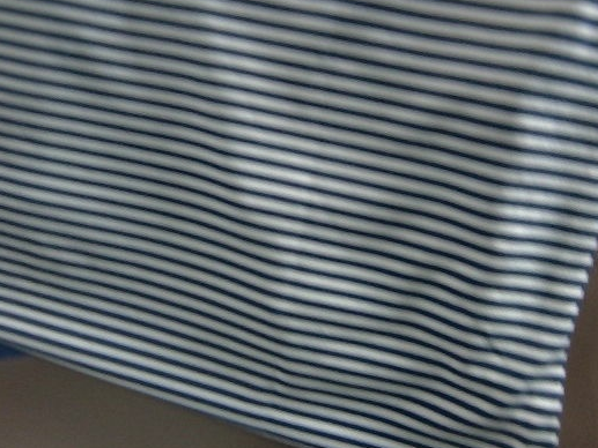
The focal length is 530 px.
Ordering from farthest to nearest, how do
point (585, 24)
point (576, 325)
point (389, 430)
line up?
point (389, 430) > point (576, 325) > point (585, 24)

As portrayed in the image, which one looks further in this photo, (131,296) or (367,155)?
(131,296)

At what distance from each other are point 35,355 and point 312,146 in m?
0.181

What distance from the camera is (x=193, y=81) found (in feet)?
0.774

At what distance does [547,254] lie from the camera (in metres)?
0.222

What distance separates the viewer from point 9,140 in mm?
261

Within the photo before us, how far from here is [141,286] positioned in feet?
0.854

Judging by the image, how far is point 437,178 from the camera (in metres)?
0.222

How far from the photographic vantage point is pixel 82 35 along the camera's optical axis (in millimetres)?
243

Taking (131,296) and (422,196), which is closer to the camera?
(422,196)

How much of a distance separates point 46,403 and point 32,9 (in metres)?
0.197

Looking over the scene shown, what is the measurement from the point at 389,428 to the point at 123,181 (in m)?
0.169

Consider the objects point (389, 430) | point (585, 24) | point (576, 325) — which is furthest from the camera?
point (389, 430)

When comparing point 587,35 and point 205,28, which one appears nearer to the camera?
point 587,35

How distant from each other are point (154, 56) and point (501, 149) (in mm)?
155

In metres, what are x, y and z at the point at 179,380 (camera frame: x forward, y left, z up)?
(0.264, 0.058, -0.076)

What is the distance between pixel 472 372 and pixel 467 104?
115 millimetres

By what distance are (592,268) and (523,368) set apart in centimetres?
5.2

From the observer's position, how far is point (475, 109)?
213 millimetres

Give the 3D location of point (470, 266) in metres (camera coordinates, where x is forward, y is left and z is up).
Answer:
(0.226, -0.072, -0.018)

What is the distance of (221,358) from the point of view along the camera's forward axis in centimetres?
25.9

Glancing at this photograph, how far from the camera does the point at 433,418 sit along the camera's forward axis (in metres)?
0.244

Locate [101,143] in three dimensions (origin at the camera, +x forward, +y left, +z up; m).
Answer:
(0.251, 0.092, 0.038)
